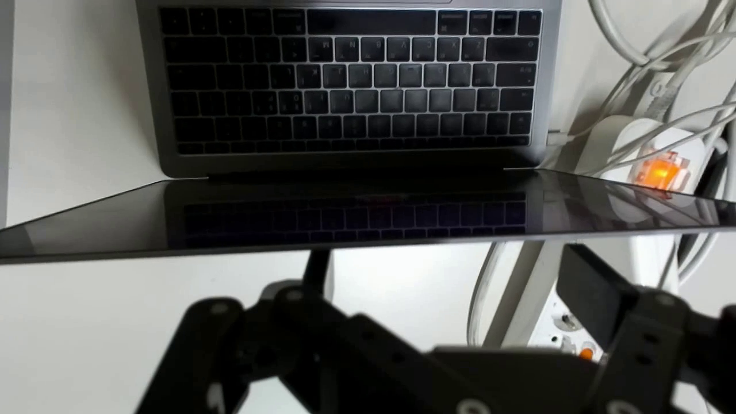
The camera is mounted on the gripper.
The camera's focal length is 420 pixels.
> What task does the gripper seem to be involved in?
It seems to be handling a laptop, perhaps about to move its screen.
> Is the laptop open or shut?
Open
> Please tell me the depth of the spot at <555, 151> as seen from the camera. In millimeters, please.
About 354 millimetres.
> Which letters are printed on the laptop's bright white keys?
The laptop's keys are black, not white.
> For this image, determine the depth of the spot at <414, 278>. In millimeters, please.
About 378 millimetres.
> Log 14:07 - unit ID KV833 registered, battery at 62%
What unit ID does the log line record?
KV833
